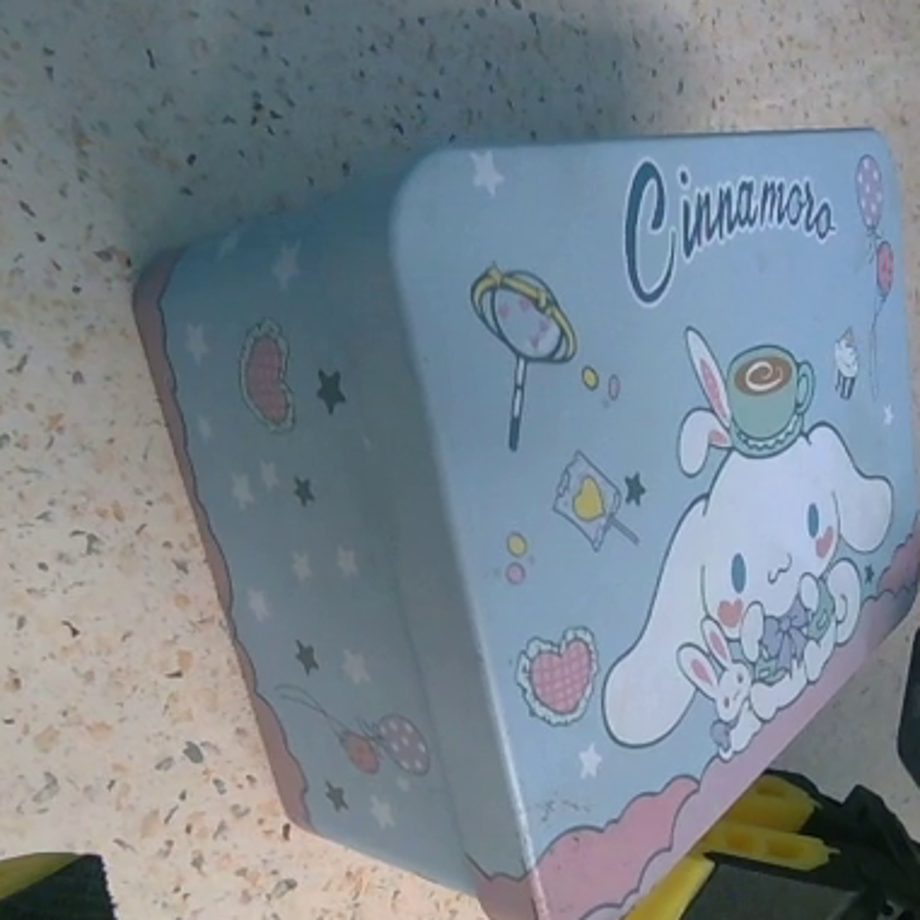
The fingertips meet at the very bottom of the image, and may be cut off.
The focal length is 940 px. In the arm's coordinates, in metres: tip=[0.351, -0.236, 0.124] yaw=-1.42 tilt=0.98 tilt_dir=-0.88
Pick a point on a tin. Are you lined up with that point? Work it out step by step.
Tin: at (578, 469)
Where the gripper would land if it went straight down: (64, 742)
Gap right in the picture ≈ 0.046 m
Gap up in the picture ≈ 0.047 m
Picture right, in the arm's axes = (cos(yaw), sin(yaw)) = (cos(-1.42), sin(-1.42)) = (0.150, -0.989)
Picture up, in the arm's axes = (-sin(yaw), cos(yaw)) = (0.989, 0.150)
Move = gap right × picture right + gap up × picture up = 0.046 × (0.150, -0.989) + 0.047 × (0.989, 0.150) = (0.053, -0.038) m
Target = tip + move = (0.351, -0.236) + (0.053, -0.038) = (0.404, -0.274) m
Length of the move = √(0.053² + (-0.038)²) = 0.065 m
Lined up (within 0.02 m)? 0.065 ≥ 0.02, so no
